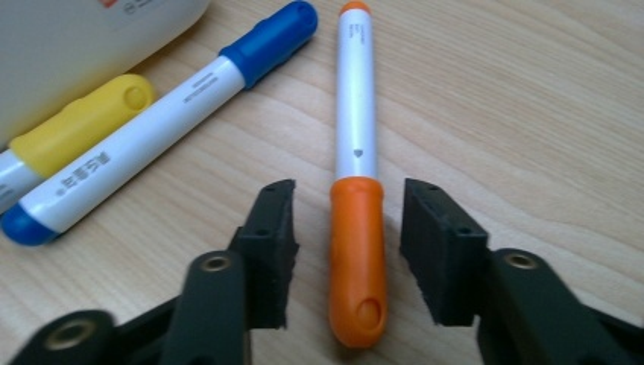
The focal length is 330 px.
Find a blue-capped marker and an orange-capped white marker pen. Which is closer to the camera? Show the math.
Blue-capped marker: at (50, 209), depth ≈ 9.9 cm
Orange-capped white marker pen: at (359, 280), depth ≈ 7.8 cm
Depths: 7.8 < 9.9
Closer to the camera: orange-capped white marker pen
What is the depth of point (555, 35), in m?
0.154
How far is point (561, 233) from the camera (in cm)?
11.3
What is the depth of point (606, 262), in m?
0.109
